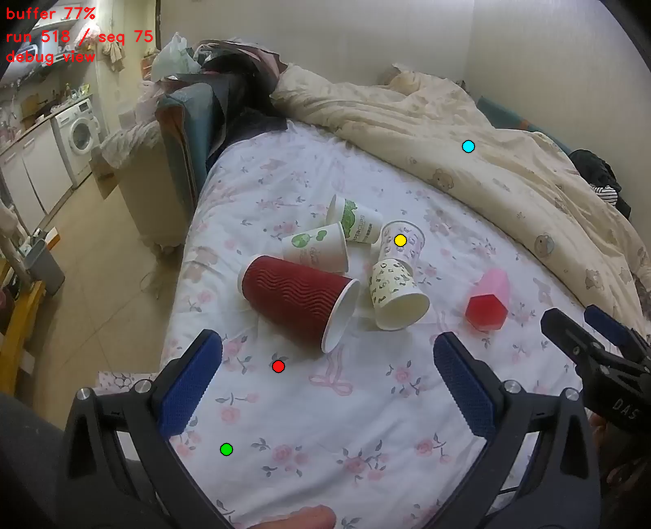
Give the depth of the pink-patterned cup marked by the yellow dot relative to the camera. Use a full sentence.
The pink-patterned cup marked by the yellow dot sits 13.3 in from the camera.
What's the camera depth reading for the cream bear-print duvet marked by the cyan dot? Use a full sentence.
The camera's distance to the cream bear-print duvet marked by the cyan dot comes out to 26.8 in.
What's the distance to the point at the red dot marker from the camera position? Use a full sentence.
The distance between the lens and the point at the red dot marker is 10.1 in.
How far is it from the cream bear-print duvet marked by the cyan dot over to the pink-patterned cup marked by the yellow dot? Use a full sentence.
The pink-patterned cup marked by the yellow dot lies at a distance from the cream bear-print duvet marked by the cyan dot of about 24.2 in.
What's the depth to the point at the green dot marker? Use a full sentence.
The depth of the point at the green dot marker is 6.7 in.
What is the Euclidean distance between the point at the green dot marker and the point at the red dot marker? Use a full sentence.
The actual distance between the point at the green dot marker and the point at the red dot marker is close to 4.4 in.
